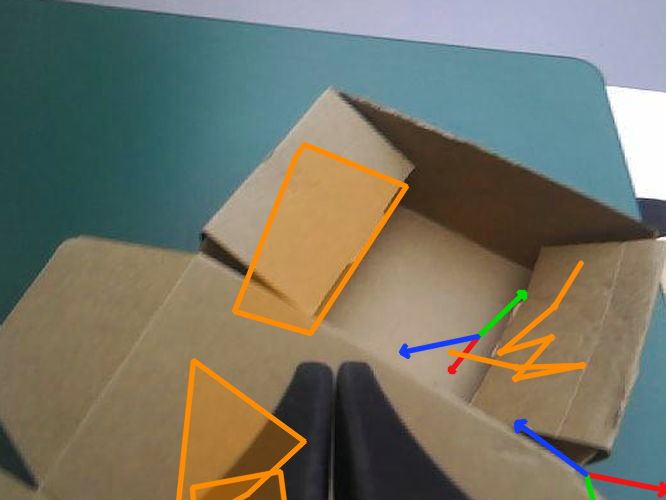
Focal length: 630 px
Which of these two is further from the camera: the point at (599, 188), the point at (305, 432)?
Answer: the point at (599, 188)
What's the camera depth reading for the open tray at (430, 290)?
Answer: 53.8 centimeters
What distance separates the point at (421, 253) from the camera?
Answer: 55.8 centimeters
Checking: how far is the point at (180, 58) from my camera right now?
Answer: 65.6 centimeters
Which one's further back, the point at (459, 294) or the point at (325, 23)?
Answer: the point at (325, 23)
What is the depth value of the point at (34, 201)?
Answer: 54.6 centimeters
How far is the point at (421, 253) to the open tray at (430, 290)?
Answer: 3.7 centimeters
